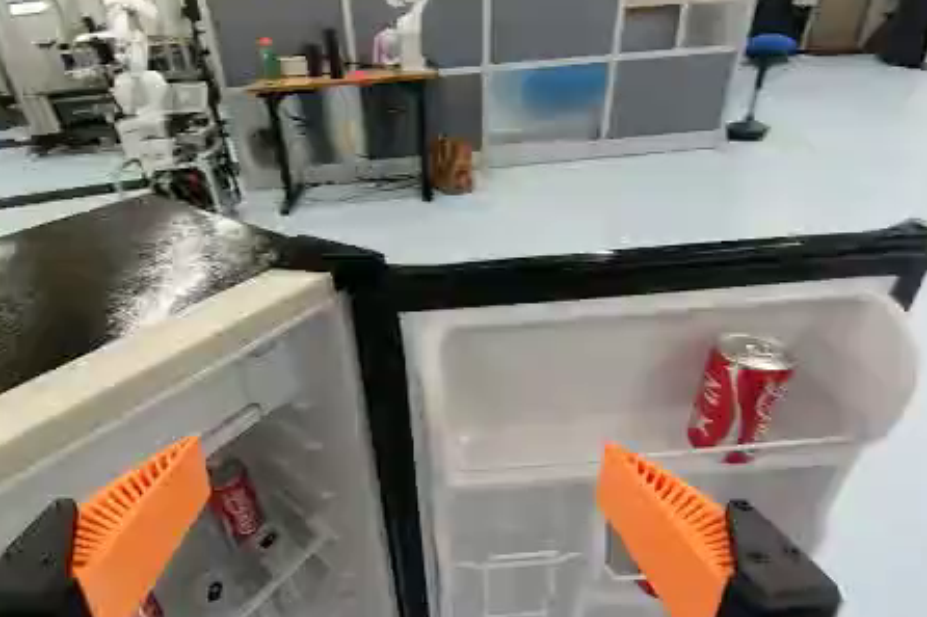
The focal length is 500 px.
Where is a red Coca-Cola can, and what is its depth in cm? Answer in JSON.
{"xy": [747, 372], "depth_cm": 39.1}
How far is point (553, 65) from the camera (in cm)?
333.9
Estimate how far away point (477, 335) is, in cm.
41.0
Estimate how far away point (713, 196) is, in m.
2.869
